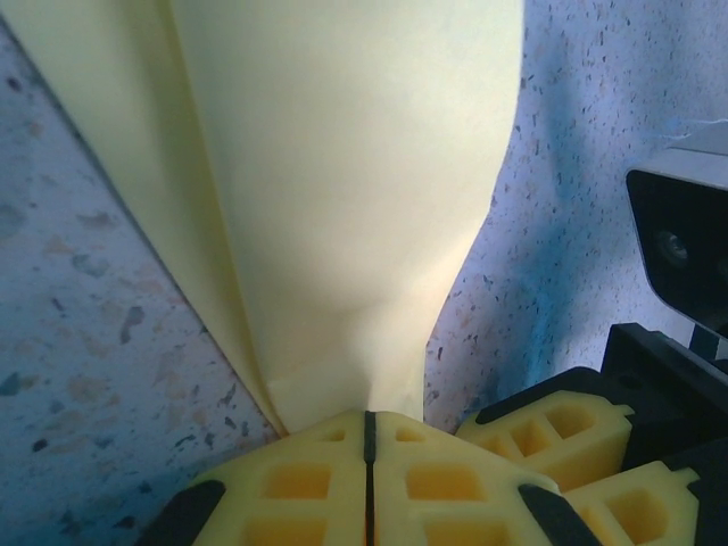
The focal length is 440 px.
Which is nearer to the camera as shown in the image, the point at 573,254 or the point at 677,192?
the point at 677,192

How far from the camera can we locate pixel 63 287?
2.02 inches

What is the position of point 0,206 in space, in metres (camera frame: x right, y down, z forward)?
(-0.038, -0.007, 0.046)

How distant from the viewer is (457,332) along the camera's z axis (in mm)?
119

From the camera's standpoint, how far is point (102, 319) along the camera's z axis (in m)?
0.055

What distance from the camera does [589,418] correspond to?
0.377 feet

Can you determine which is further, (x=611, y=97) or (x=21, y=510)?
(x=611, y=97)

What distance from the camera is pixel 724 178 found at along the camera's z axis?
0.277ft

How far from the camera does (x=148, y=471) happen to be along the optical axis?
6.3 centimetres

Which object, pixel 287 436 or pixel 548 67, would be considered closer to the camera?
pixel 287 436

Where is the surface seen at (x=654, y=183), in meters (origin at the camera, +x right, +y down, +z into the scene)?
(0.066, -0.020, 0.099)

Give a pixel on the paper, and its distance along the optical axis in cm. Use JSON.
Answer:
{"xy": [341, 171], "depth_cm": 7.6}

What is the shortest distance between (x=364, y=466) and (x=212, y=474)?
0.076 ft

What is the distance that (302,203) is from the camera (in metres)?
0.071

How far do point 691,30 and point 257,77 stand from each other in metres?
0.279

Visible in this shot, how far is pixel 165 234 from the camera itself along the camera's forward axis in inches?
2.31

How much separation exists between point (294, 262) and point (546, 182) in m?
0.102

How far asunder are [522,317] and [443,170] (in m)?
0.076
